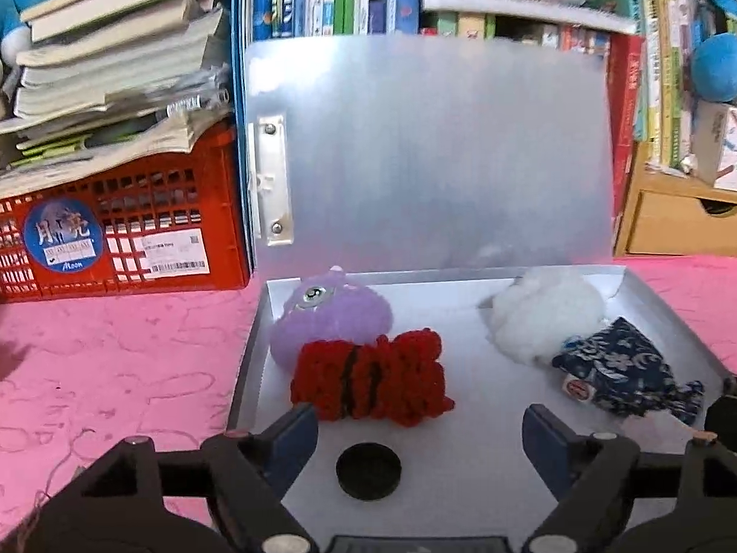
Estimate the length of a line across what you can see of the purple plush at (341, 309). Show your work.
Real size ≈ 7.4 cm
Edge pixels: (271, 335), (380, 296)
Size in the image = √((380 − 271)² + (335 − 296)²) = 116 px
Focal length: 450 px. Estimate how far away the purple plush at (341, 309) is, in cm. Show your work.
Depth = focal length × real size ÷ size in the image = 450 × 7.4 ÷ 116 = 28.7 cm
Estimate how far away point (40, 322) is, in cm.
31.6
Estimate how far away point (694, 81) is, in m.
0.39
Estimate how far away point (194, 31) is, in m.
0.27
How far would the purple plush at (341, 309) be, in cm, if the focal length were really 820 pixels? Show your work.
Depth = focal length × real size ÷ size in the image = 820 × 7.4 ÷ 116 = 52.3 cm
